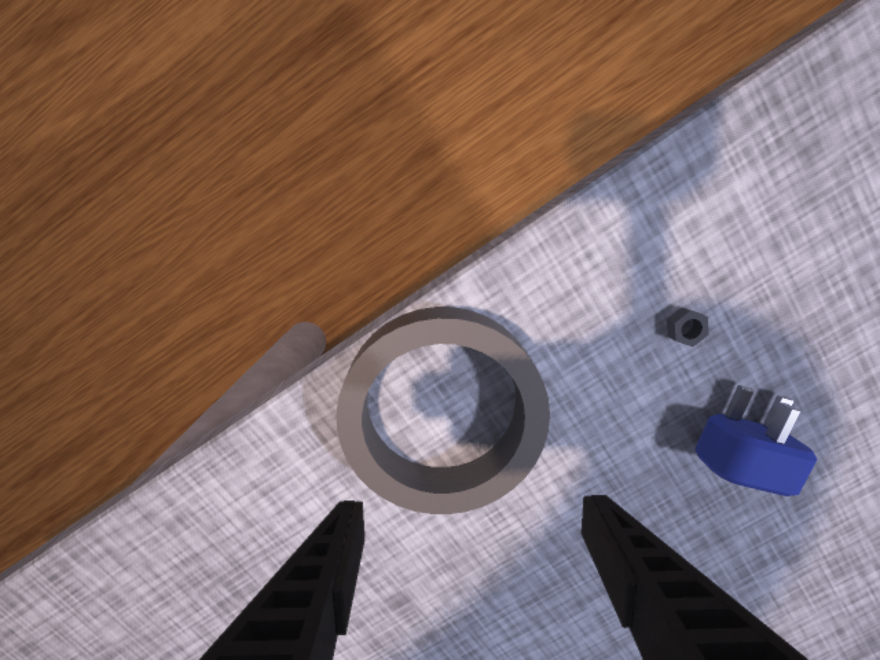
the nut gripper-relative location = right: 11.7 cm; up: 2.9 cm; forward: 10.4 cm
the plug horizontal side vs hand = right
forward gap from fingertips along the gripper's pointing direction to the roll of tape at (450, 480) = 9.4 cm
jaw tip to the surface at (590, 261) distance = 14.0 cm
